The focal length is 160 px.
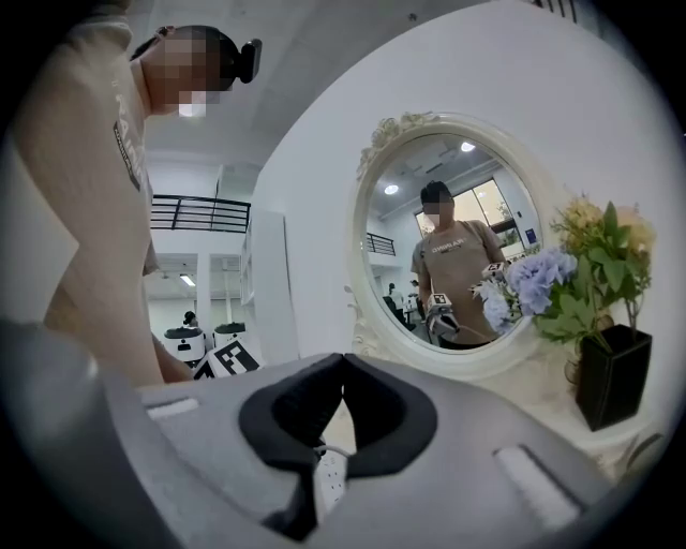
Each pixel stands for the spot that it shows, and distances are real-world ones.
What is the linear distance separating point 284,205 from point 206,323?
7.923 feet

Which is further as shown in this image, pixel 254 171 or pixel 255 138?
pixel 254 171

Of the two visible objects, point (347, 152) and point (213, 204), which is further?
point (213, 204)

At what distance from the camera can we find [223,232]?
265.7 centimetres

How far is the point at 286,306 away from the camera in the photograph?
1.09 m

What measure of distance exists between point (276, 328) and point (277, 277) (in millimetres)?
357

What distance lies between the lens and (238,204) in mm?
3012

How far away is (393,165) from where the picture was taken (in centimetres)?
45.6

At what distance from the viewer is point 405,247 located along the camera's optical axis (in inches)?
17.56

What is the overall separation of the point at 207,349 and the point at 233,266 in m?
1.80

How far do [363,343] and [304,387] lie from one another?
1.536 ft

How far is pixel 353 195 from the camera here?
1.747 ft

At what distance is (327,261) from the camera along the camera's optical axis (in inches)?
27.75

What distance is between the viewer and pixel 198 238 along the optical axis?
2337mm

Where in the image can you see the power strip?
(328, 479)

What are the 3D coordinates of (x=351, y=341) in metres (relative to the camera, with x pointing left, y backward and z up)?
(-0.027, -0.561, -0.253)

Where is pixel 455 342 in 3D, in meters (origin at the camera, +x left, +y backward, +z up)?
(-0.262, -0.319, -0.166)

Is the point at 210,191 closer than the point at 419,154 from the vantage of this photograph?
No
